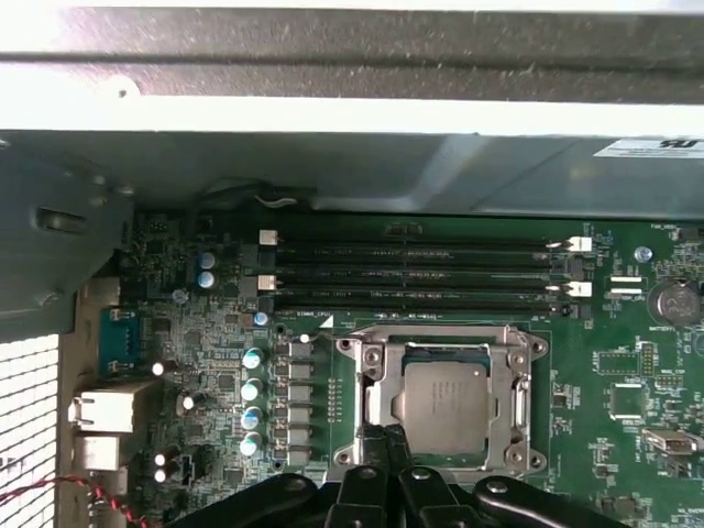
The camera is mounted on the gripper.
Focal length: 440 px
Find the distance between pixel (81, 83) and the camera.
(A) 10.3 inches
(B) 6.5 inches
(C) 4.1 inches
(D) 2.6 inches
(D)

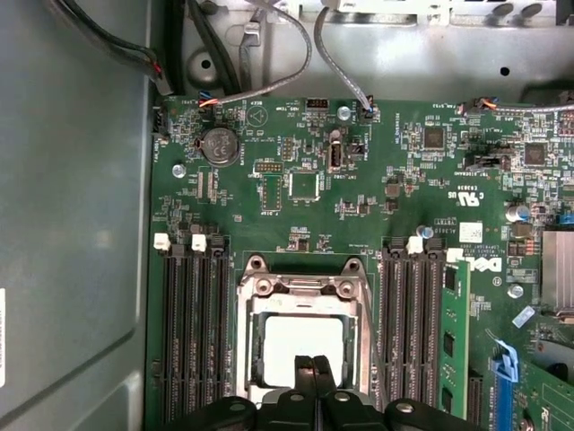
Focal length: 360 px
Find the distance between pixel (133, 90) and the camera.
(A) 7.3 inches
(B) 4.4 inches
(A)

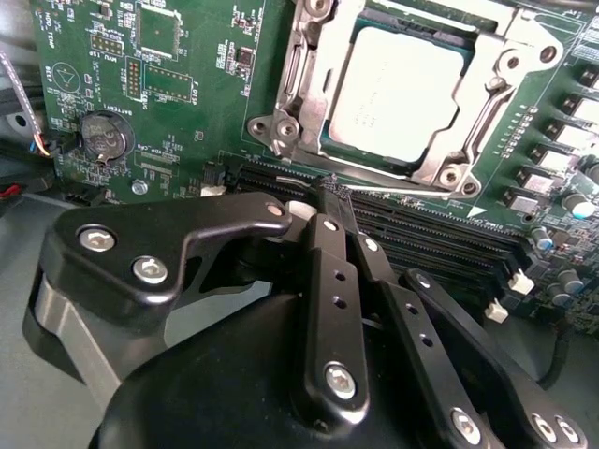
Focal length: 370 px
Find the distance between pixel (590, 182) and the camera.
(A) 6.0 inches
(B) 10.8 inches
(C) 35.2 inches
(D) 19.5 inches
(A)

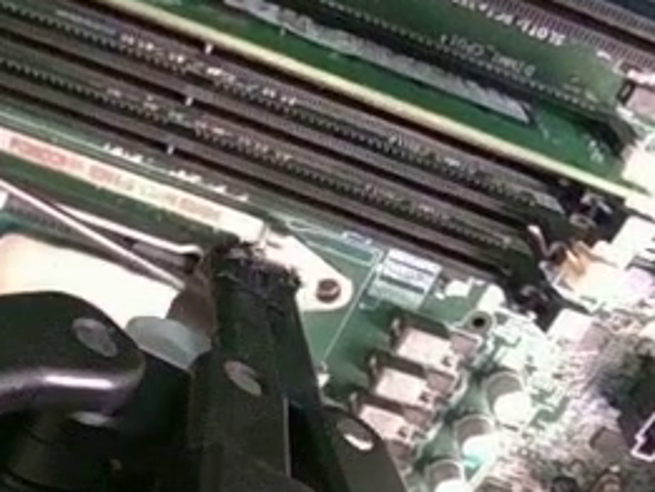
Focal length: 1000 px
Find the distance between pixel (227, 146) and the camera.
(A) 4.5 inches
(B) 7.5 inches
(B)

